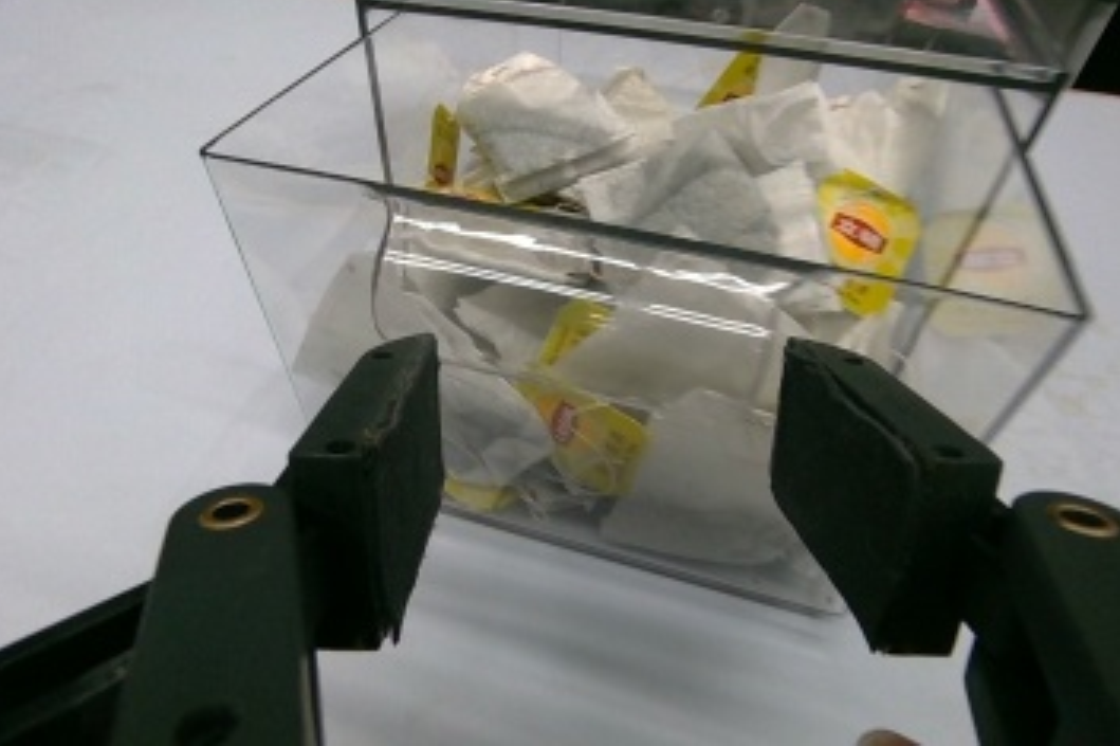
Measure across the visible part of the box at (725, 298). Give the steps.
Real size ~ 15.8 cm
Endpoints: (258, 298), (1080, 298)
Size in pixels = 1080 - 258 = 822 px
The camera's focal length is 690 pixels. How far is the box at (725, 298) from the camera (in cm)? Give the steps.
Distance from the camera = focal length * real size / size in pixels = 690 * 15.8 / 822 = 13.3 cm
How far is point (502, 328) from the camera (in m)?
0.142
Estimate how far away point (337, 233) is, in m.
0.139
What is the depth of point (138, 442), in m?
0.203
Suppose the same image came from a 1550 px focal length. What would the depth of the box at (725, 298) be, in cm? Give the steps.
Distance from the camera = focal length * real size / size in pixels = 1550 * 15.8 / 822 = 29.8 cm
